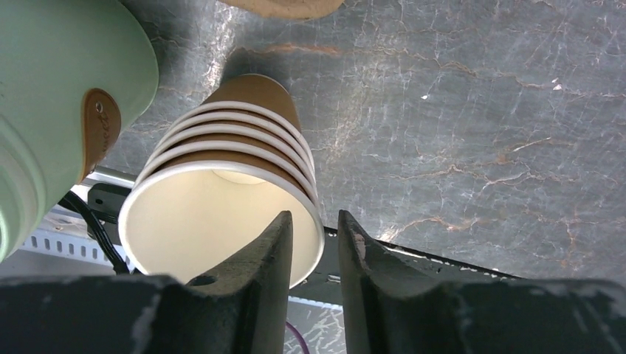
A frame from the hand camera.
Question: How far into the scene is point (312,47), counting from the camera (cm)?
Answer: 23.2

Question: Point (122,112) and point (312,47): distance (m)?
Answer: 0.133

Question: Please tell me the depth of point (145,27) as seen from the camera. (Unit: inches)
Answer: 8.6

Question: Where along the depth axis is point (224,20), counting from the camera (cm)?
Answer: 21.8

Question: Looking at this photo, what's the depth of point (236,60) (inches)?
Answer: 9.2

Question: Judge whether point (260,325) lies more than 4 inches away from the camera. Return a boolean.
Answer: false

